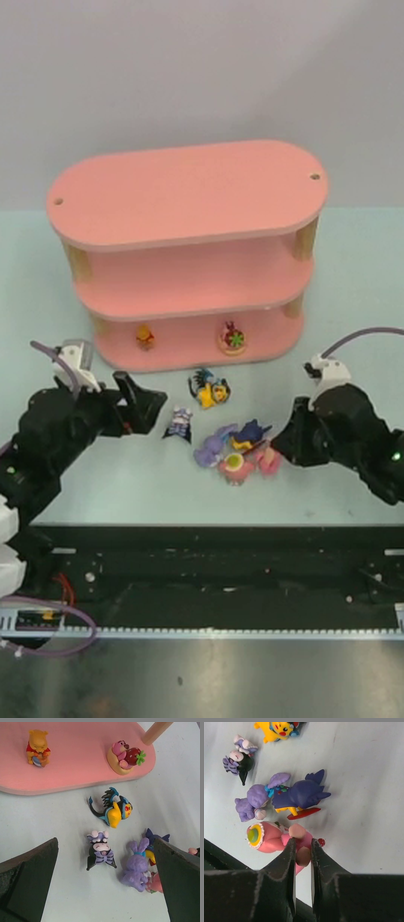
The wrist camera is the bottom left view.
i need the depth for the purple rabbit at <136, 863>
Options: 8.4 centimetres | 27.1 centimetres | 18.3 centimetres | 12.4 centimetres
27.1 centimetres
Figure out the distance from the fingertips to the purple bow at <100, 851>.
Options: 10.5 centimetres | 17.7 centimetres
10.5 centimetres
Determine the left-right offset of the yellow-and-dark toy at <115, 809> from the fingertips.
1.9 centimetres right.
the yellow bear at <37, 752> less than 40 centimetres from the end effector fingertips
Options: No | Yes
Yes
